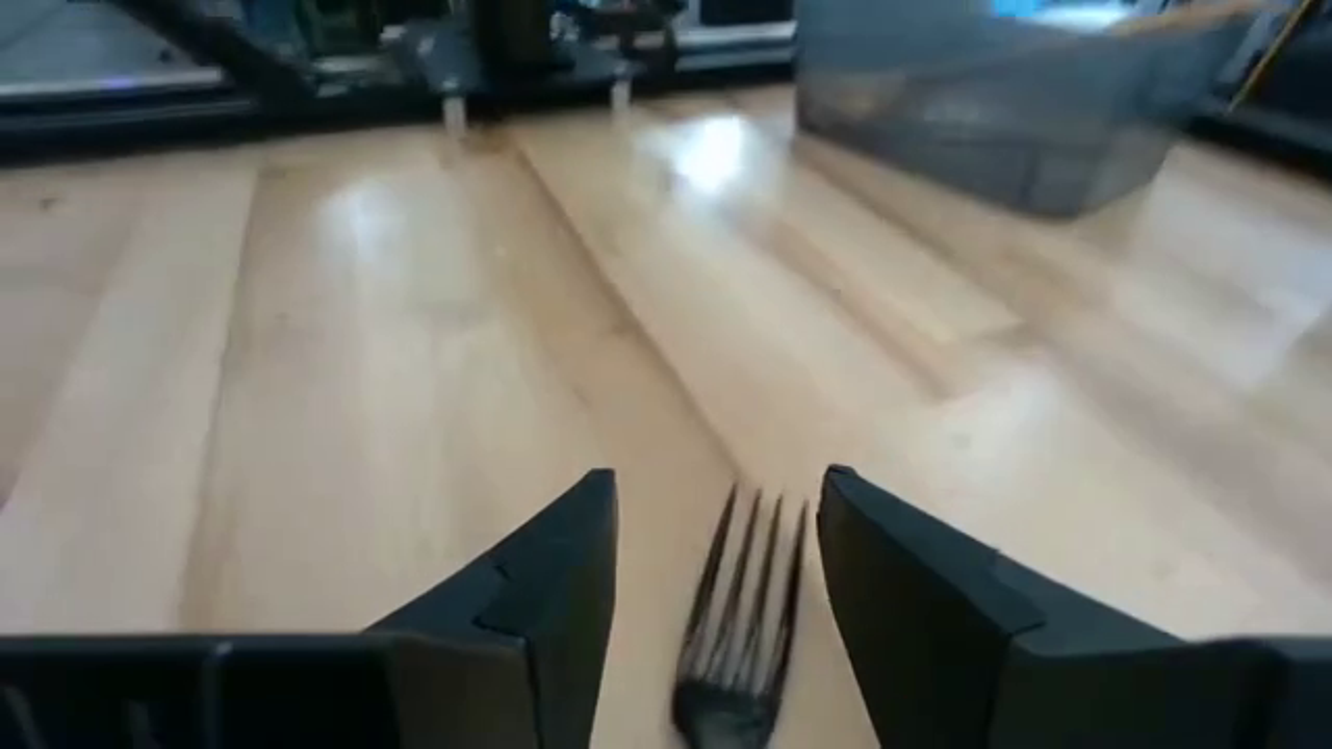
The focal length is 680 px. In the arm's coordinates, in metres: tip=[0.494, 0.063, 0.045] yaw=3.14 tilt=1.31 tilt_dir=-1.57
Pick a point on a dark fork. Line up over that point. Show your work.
Dark fork: at (733, 664)
Spot straight below the gripper: (714, 670)
Gap right in the picture ~ 0.004 m
Gap up in the picture ~ 0.001 m
Picture right, in the arm's axes = (cos(yaw), sin(yaw)) = (cos(3.14), sin(3.14)) = (-1.000, 0.002)
Picture up, in the arm's axes = (-sin(yaw), cos(yaw)) = (-0.002, -1.000)
Move = gap right * picture right + gap up * picture up = 0.004 * (-1.000, 0.002) + 0.001 * (-0.002, -1.000) = (-0.004, -0.001) m
Target = tip + move = (0.494, 0.063) + (-0.004, -0.001) = (0.490, 0.062) m
Distance to move = sqrt((-0.004)**2 + (-0.001)**2) = 0.004 m
Already lined up (within 0.02 m)? 0.004 < 0.02, so yes
